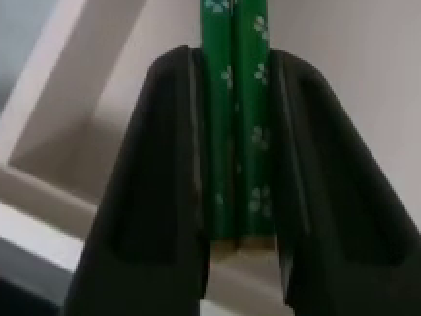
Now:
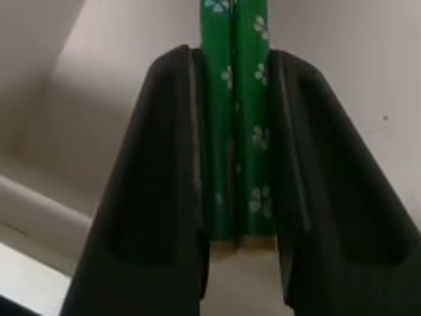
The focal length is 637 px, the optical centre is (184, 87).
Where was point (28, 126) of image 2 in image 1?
[74, 158]
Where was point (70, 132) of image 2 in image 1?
[107, 163]
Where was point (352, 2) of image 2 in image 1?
[326, 63]
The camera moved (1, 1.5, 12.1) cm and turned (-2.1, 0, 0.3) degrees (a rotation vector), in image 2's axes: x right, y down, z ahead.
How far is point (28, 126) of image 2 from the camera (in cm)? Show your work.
In image 1: (74, 158)
Lens distortion: small
Corrected for the turn = (74, 158) rotated by (2.1, 0, -0.3) degrees = (75, 135)
Disparity in x = 75 - 28 = 47 px
Pixels from centre = 75 - 184 = -109 px
Depth = (focal length * move right - pixels from centre * move ahead) / disparity = (637 * 1 - (-109) * 12.1) / 47 = (637 - (-1318.9)) / 47 = 1955.9 / 47 = 41.6 cm
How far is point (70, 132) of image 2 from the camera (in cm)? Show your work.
In image 1: (107, 163)
Lens distortion: small
Corrected for the turn = (107, 163) rotated by (2.1, 0, -0.3) degrees = (108, 140)
Disparity in x = 108 - 70 = 38 px
Pixels from centre = 108 - 184 = -76 px
Depth = (focal length * move right - pixels from centre * move ahead) / disparity = (637 * 1 - (-76) * 12.1) / 38 = (637 - (-919.6)) / 38 = 1556.6 / 38 = 41.0 cm
